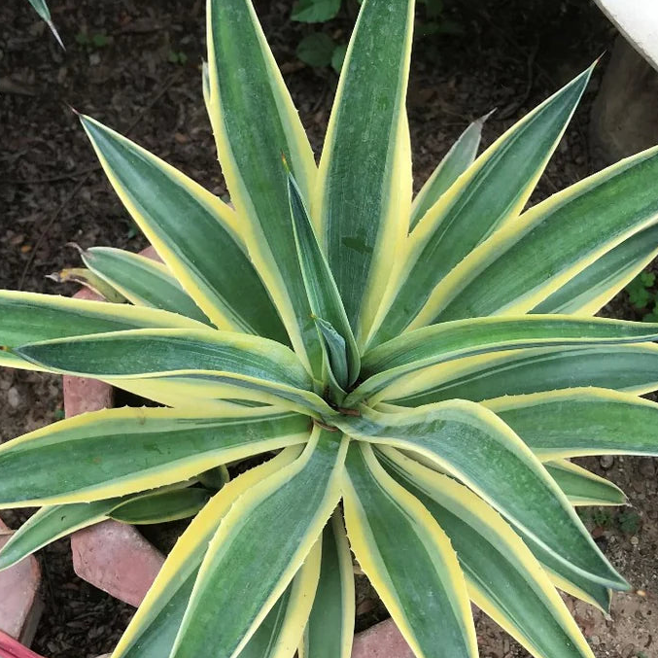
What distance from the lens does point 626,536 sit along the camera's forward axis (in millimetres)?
1604

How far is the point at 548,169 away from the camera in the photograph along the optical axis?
72.9 inches

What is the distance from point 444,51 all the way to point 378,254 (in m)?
1.14

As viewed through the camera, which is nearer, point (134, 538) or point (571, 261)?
point (571, 261)

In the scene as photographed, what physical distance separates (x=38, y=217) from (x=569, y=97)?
3.92 ft

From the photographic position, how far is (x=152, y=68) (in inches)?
73.7

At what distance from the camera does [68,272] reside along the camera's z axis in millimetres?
1170

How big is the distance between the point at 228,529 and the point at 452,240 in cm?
40

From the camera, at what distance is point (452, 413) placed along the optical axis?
29.2 inches

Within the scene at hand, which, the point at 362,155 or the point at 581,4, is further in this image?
the point at 581,4

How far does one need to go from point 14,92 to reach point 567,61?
1.20m

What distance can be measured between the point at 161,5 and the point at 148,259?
3.42 ft

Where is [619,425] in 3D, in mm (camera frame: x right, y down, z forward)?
(276, 92, 816)

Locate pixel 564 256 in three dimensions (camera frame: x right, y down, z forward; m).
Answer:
(0.23, -0.07, 0.86)

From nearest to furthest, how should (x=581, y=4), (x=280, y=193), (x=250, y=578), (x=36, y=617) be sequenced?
1. (x=250, y=578)
2. (x=280, y=193)
3. (x=36, y=617)
4. (x=581, y=4)

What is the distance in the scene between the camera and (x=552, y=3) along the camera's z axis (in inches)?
76.3

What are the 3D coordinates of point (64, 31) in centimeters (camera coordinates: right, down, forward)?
(-58, -65, 188)

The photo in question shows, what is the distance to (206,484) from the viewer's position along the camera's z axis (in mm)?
1074

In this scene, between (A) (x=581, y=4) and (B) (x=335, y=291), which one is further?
(A) (x=581, y=4)

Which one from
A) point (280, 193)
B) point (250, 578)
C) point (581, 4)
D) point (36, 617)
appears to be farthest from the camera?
point (581, 4)

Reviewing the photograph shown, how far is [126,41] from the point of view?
1892 millimetres

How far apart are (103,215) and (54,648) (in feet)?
2.79

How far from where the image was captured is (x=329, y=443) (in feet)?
2.96
